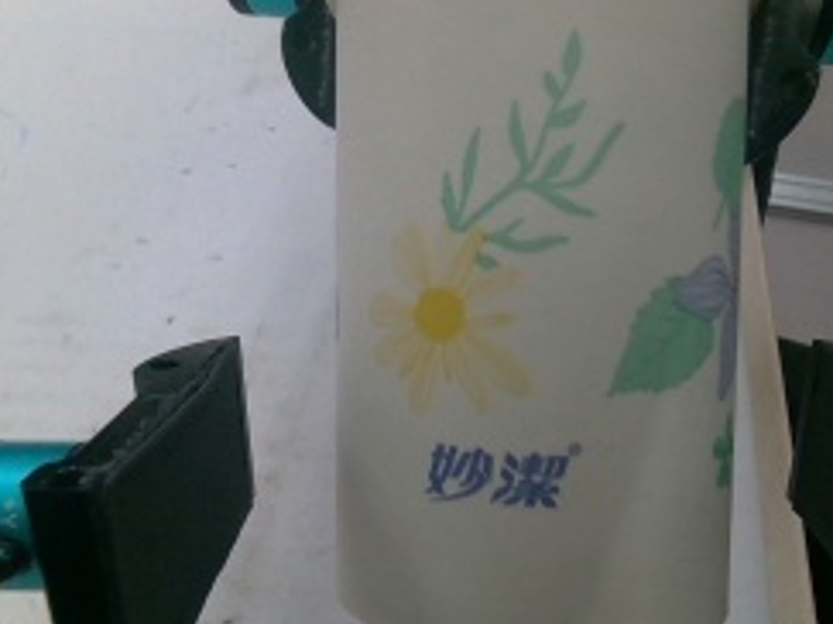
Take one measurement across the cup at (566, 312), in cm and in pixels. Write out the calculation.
Real span ~ 4.7 cm
Opposite edges: (337, 312), (735, 312)
Apparent span = 735 - 337 = 398 px
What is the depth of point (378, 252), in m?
0.08
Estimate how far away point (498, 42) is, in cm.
7.7
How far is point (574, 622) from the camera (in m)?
0.08
